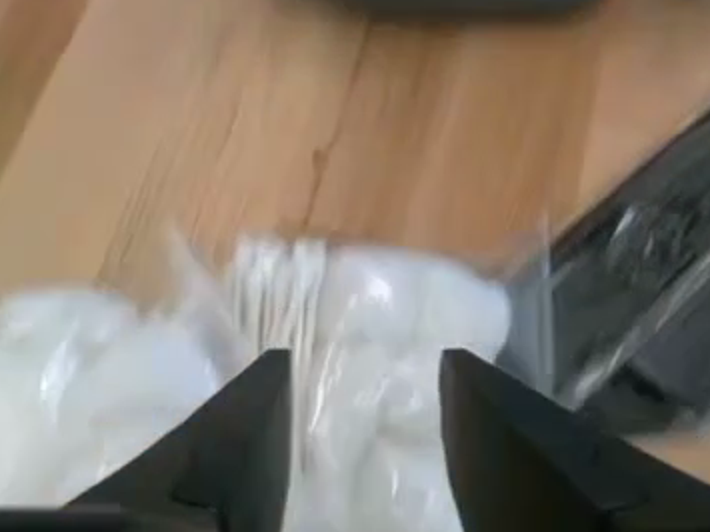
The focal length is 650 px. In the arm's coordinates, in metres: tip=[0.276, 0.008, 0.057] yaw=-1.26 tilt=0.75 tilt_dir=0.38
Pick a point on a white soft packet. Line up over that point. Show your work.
White soft packet: at (357, 399)
Going straight down, the gripper lands at: (373, 419)
Offset right in the image ≈ -0.004 m
Offset up in the image ≈ 0.004 m
Image right, in the arm's axes = (cos(yaw), sin(yaw)) = (cos(-1.26), sin(-1.26)) = (0.306, -0.952)
Image up, in the arm's axes = (-sin(yaw), cos(yaw)) = (0.952, 0.306)
Move = offset right · image right + offset up · image up = -0.004 · (0.306, -0.952) + 0.004 · (0.952, 0.306) = (0.003, 0.005) m
Goal = tip + move = (0.276, 0.008) + (0.003, 0.005) = (0.279, 0.013) m
Distance to move = √(0.003² + 0.005²) = 0.006 m
Already lined up (within 0.02 m)? 0.006 < 0.02, so yes
